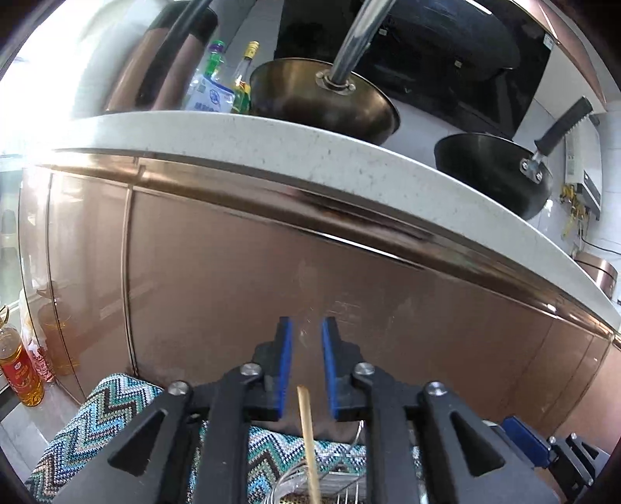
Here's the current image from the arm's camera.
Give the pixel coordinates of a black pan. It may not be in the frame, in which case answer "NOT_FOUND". (493,171)
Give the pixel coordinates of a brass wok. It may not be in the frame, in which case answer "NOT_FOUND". (321,96)
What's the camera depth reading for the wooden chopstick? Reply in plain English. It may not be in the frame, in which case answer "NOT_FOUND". It's 4.4 in away.
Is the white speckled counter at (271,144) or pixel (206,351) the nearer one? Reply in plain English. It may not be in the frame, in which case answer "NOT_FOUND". The white speckled counter at (271,144) is nearer.
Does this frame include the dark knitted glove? No.
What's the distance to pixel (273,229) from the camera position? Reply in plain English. Roughly 7.6 in from the viewpoint.
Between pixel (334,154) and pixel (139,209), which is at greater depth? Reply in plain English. Probably pixel (139,209).
